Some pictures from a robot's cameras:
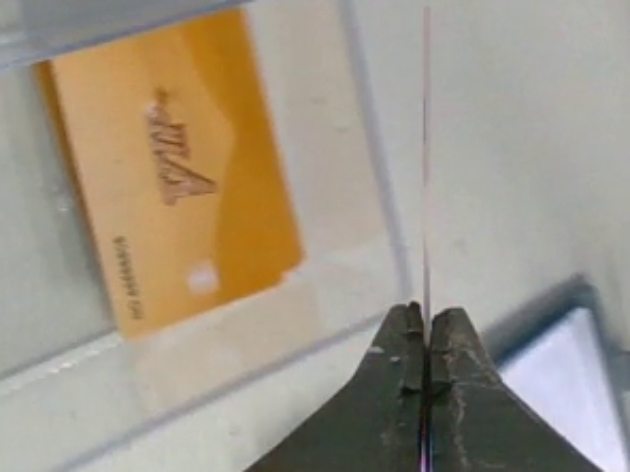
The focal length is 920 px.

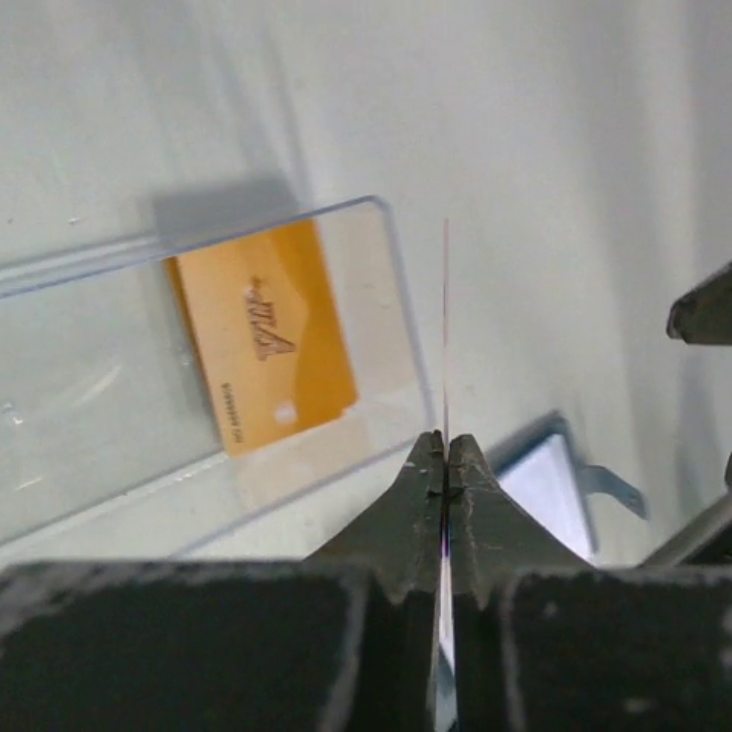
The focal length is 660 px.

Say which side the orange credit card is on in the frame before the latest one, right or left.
left

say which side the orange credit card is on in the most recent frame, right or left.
left

